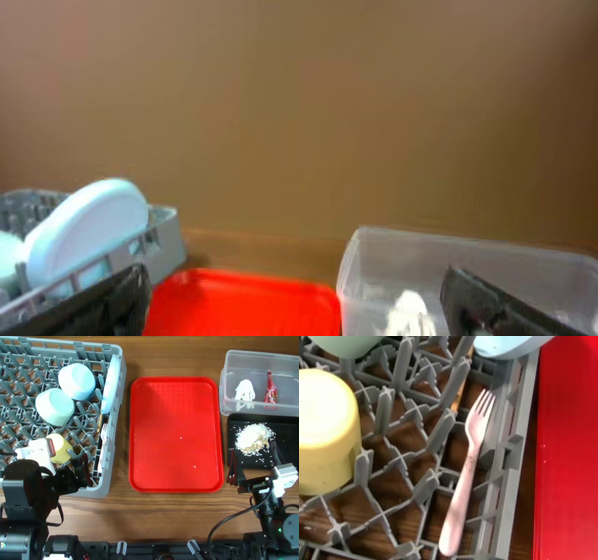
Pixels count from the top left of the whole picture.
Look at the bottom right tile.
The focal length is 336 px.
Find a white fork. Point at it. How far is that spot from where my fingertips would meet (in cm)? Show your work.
Where the fingertips would meet: pixel (458, 556), depth ≈ 9.5 cm
White fork: pixel (466, 474), depth ≈ 31.0 cm
Ahead = object depth − fingertip depth = 31.0 − 9.5 = 21.5 cm
Right of the fingertips ≈ 0.6 cm
Down from the fingertips ≈ 0.0 cm
Distance = √(ahead² + right² + down²) = √(21.5² + 0.6² + 0.0²) = 21.5 cm
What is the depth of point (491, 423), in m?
0.329
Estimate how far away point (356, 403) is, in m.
0.222
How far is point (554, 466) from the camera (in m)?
0.380
